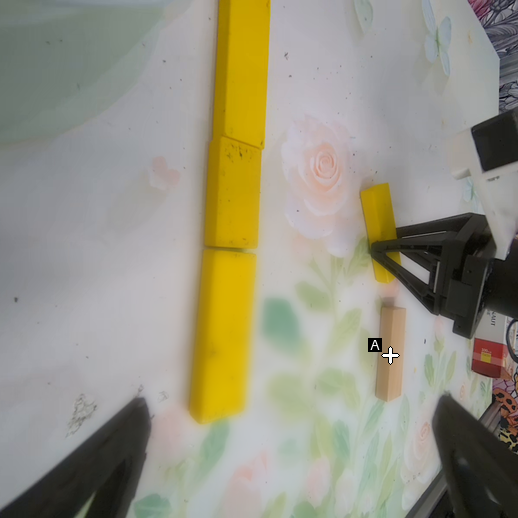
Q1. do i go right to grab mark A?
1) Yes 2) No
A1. 1) Yes

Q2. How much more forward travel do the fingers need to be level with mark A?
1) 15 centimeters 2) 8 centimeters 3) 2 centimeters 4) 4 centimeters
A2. 1) 15 centimeters

